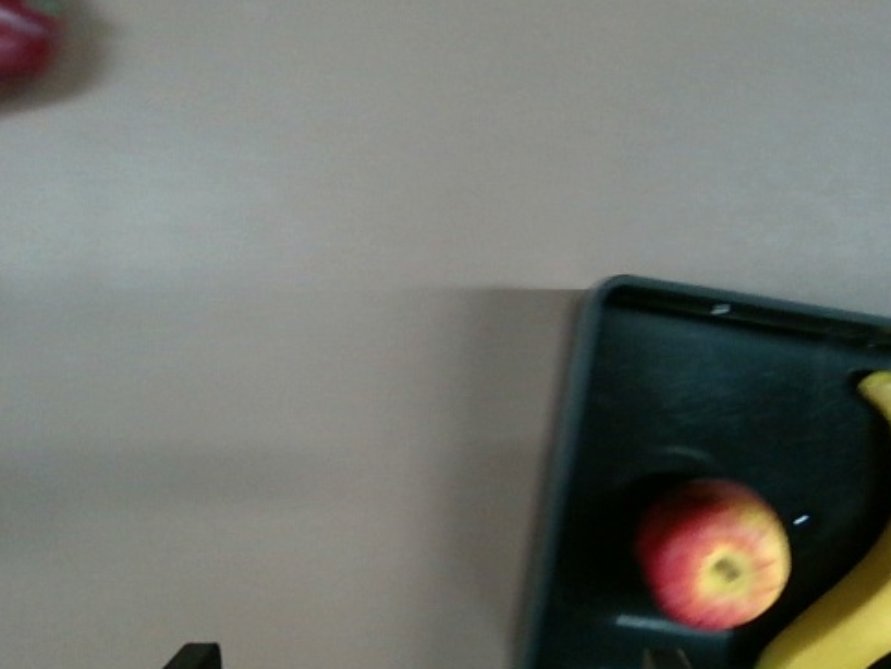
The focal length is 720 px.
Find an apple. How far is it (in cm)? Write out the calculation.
Location: (711, 540)
Edge pixels: (690, 482), (738, 625)
Span in pixels = √((738 − 690)² + (625 − 482)²) = 151 px
True span ≈ 7.3 cm
Depth = focal length × true span / span in pixels = 720 × 7.3 / 151 = 34.8 cm
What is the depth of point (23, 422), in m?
0.389
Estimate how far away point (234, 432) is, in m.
0.391
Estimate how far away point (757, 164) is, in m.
0.363
